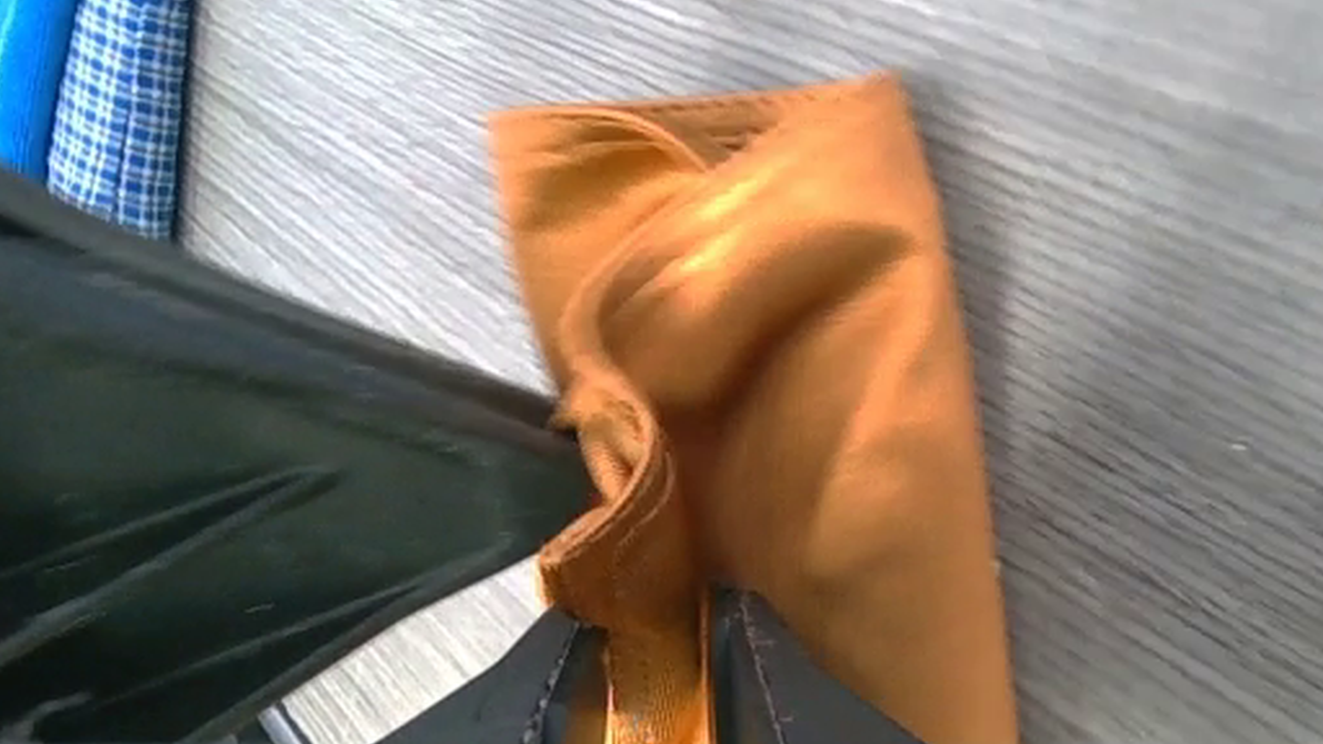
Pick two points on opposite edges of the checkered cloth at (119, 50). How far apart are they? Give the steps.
True size ≈ 3.1 cm
Edge pixels: (70, 47), (186, 56)
Size in pixels = √((186 - 70)² + (56 - 47)²) = 116 px
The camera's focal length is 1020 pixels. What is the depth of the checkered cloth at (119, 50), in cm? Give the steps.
Distance from the camera = focal length · true size / size in pixels = 1020 · 3.1 / 116 = 27.3 cm
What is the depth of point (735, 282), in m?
0.127
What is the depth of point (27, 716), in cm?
11.3
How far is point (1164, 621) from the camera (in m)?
0.126
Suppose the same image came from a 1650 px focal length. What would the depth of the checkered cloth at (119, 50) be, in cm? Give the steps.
Distance from the camera = focal length · true size / size in pixels = 1650 · 3.1 / 116 = 44.1 cm
